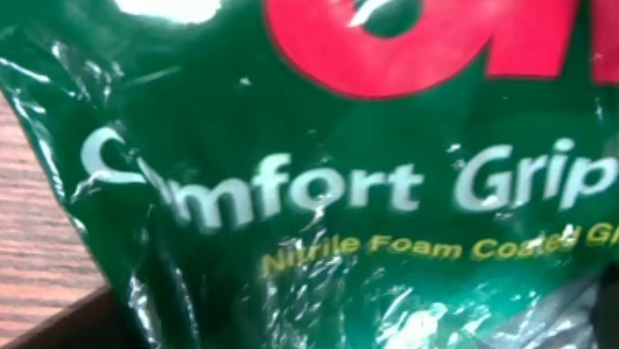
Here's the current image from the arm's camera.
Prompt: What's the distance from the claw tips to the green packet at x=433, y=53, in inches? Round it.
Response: ~2 in

